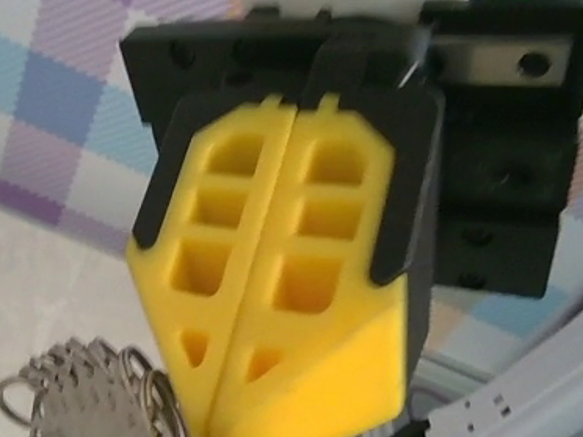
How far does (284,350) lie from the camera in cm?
9.5

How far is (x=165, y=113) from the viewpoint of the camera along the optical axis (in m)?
0.15

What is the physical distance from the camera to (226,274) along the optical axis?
10.3cm

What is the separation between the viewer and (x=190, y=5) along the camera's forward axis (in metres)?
0.62

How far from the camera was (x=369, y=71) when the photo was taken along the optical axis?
121mm

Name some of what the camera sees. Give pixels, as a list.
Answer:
- keyring (58, 381)

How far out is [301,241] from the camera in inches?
4.10

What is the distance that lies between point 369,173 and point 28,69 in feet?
2.11

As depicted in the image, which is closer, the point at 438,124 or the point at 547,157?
the point at 438,124

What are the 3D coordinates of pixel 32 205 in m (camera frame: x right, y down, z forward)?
(-0.328, -0.017, 0.748)

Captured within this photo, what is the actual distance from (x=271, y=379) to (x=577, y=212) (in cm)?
73.0

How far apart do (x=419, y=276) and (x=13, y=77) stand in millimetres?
665

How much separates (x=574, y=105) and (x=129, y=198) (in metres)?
0.65

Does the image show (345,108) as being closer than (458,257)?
Yes

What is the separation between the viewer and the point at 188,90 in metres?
0.15

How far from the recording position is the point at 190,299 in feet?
0.34

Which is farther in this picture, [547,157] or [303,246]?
[547,157]

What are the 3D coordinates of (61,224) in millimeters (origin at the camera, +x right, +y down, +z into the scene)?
(-294, 7, 761)
